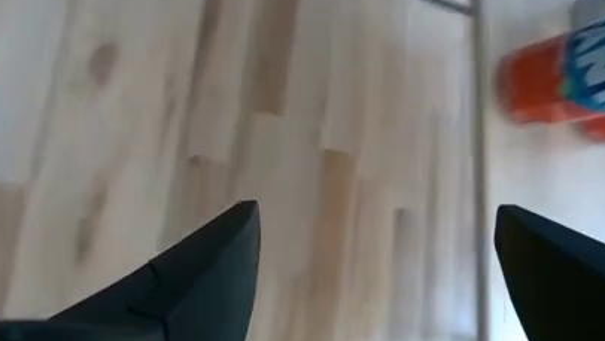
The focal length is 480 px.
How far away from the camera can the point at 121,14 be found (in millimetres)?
385

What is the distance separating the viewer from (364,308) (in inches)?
18.33

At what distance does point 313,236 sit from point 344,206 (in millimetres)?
44

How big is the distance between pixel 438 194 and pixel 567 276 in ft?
1.50

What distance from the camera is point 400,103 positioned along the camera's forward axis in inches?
20.10

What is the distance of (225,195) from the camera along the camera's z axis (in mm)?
412

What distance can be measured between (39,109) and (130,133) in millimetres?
62

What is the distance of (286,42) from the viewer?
452mm

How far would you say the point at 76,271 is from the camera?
0.36 metres

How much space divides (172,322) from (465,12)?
593mm

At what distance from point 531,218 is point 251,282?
5.7 centimetres

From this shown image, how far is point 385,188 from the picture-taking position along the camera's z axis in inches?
19.29

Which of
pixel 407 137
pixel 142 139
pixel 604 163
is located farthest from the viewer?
pixel 407 137

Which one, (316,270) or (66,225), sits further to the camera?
(316,270)

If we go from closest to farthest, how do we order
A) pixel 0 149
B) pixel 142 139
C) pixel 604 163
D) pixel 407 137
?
pixel 0 149 < pixel 142 139 < pixel 604 163 < pixel 407 137

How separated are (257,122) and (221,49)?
0.07 metres

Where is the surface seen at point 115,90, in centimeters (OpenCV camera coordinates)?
(-14.2, -6.2, 37.9)

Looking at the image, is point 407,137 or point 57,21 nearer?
point 57,21

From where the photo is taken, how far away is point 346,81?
479 millimetres

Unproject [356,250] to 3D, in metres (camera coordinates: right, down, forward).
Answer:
(0.053, 0.077, 0.468)

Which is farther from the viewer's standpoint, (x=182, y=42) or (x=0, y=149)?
(x=182, y=42)

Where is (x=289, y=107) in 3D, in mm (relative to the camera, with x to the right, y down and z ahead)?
(-11, -58, 448)

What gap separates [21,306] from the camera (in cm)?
34.1
